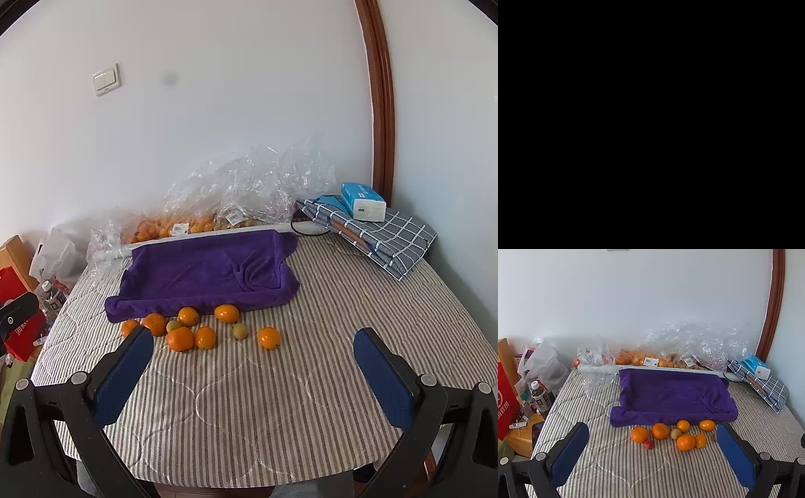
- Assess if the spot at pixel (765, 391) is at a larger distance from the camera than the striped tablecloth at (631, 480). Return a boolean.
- True
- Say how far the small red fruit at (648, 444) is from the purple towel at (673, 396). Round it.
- 20 cm.
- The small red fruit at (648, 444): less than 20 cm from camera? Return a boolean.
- False
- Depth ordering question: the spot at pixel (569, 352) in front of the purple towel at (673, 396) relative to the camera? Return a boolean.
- False
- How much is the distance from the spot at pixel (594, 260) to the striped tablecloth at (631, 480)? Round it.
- 74 cm.
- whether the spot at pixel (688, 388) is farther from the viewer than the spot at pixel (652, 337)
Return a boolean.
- False
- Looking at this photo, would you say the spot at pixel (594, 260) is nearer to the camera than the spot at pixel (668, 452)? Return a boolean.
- False
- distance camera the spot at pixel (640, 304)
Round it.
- 59 cm.
